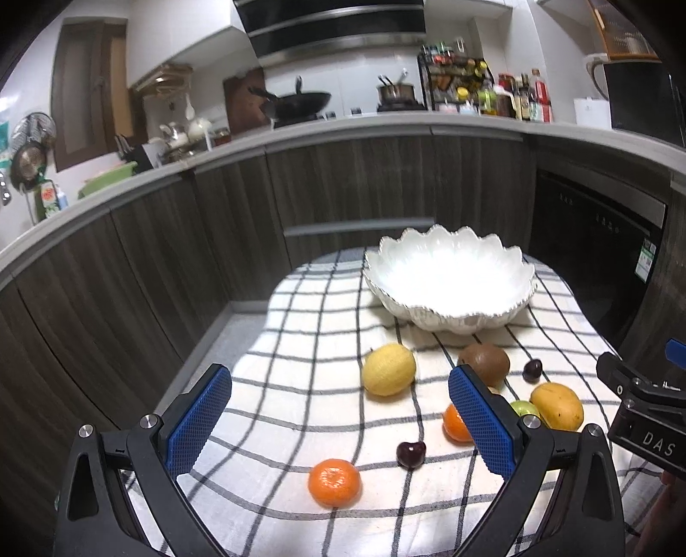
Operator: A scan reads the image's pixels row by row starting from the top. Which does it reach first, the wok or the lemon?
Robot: the wok
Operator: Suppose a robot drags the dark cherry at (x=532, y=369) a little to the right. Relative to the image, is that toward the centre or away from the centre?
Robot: away from the centre
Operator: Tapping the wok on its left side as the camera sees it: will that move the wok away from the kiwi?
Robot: no
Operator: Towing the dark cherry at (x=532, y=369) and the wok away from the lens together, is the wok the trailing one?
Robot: no
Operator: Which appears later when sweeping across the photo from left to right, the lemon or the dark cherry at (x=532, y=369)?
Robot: the dark cherry
